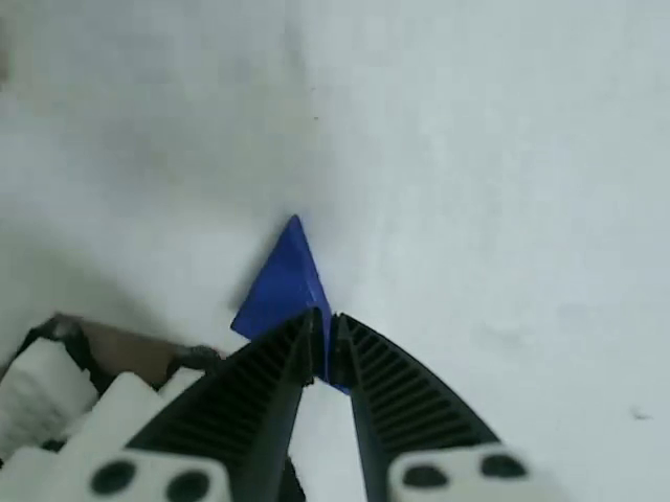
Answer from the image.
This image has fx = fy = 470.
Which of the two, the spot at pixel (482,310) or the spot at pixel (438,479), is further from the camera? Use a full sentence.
Of the spot at pixel (482,310) and the spot at pixel (438,479), the more remote from the camera is the spot at pixel (482,310).
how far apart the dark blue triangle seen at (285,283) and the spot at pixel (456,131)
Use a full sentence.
Taking depth into account, the dark blue triangle seen at (285,283) and the spot at pixel (456,131) are 6.9 cm apart.
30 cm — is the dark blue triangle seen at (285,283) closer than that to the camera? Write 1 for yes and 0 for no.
1
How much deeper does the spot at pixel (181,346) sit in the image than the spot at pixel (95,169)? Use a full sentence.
The front-to-back separation from the spot at pixel (95,169) back to the spot at pixel (181,346) is 3.3 cm.
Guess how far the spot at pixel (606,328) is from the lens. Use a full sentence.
Along the camera's viewing axis, the spot at pixel (606,328) is 15.7 cm out.
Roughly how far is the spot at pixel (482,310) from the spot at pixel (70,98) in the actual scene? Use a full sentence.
Taking depth into account, the spot at pixel (482,310) and the spot at pixel (70,98) are 14.0 cm apart.
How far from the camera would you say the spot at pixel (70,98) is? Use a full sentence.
The distance between the lens and the spot at pixel (70,98) is 13.3 cm.
